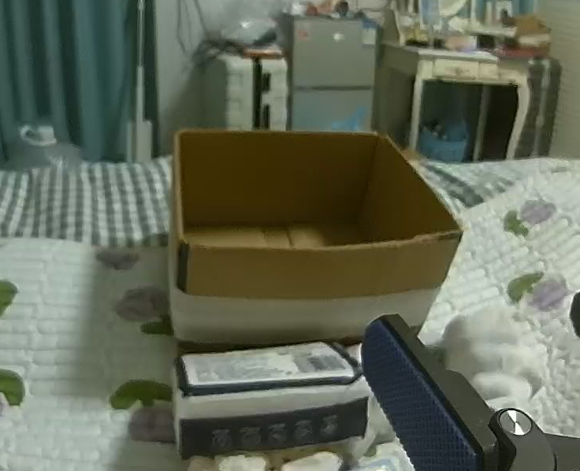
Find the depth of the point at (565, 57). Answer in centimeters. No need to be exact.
Estimated at 236 centimeters.
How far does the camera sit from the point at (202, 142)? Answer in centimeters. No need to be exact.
Maybe 45 centimeters.
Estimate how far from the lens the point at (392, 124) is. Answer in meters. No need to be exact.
I'd say 2.39 meters.
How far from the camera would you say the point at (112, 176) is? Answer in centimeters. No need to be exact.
59 centimeters, roughly.
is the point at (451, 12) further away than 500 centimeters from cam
No
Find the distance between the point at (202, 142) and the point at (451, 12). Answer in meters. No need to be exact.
I get 2.35 meters.
